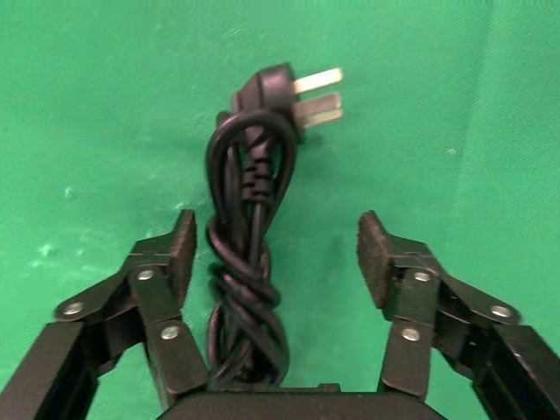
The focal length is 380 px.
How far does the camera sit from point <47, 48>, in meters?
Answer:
roughly 0.172 meters
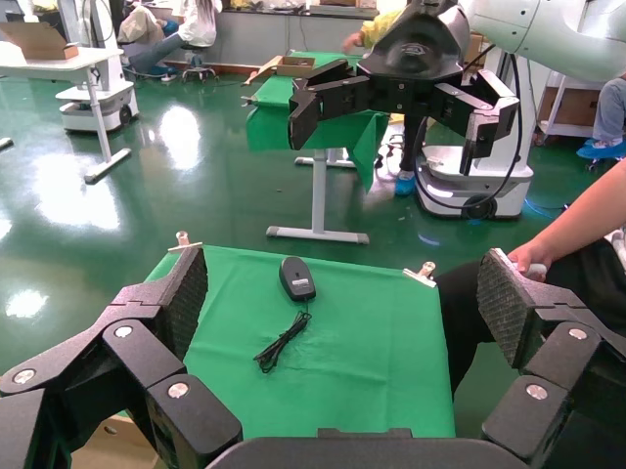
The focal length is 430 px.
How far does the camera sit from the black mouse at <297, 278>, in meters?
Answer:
roughly 0.848 meters
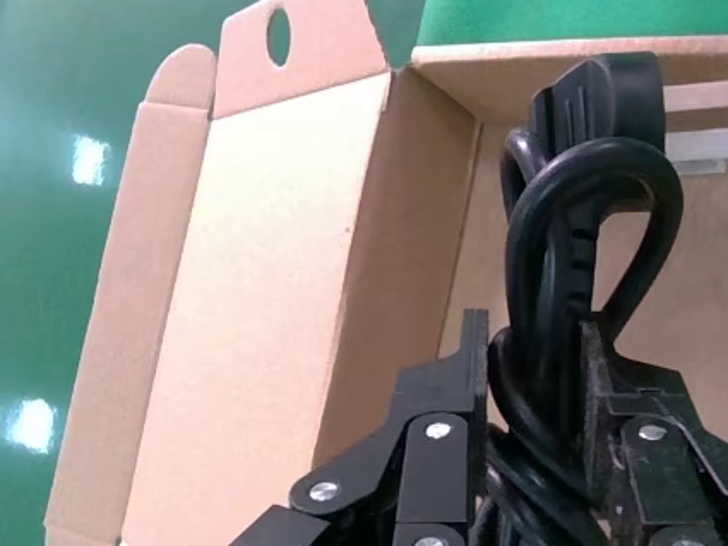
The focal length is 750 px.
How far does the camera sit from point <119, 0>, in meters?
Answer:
roughly 0.478 meters
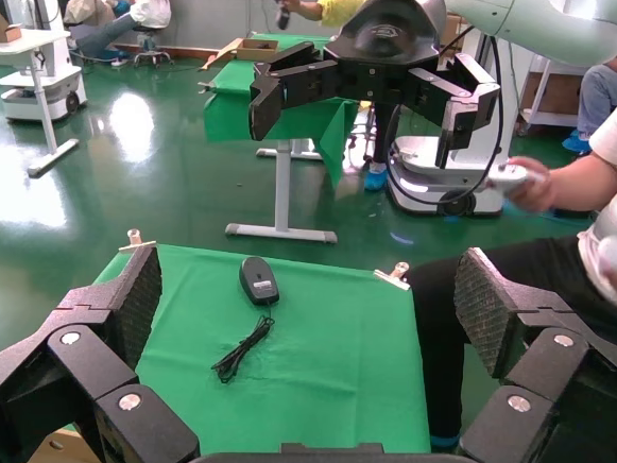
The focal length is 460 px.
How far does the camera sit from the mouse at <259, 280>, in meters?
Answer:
roughly 0.843 meters
